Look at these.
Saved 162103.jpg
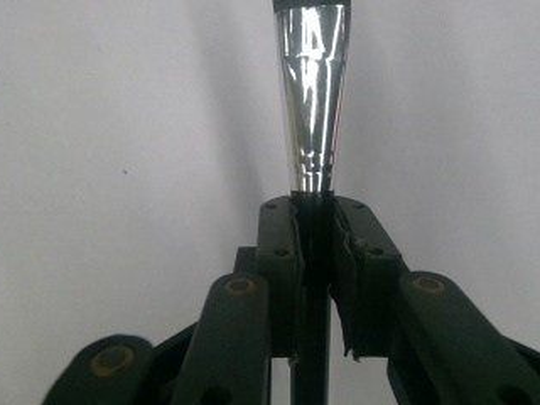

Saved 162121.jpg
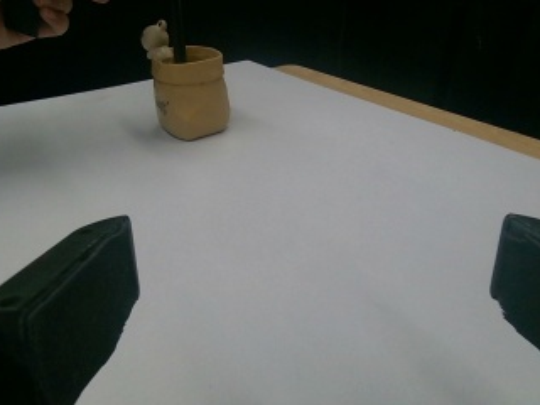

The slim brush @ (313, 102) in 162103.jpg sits 0.082 m from the camera.
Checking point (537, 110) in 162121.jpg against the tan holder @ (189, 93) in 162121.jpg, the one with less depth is the tan holder @ (189, 93) in 162121.jpg.
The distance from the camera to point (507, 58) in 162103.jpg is 0.149 m.
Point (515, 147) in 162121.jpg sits 0.394 m from the camera.
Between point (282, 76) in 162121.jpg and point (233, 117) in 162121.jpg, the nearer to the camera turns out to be point (233, 117) in 162121.jpg.
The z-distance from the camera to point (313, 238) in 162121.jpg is 0.250 m.
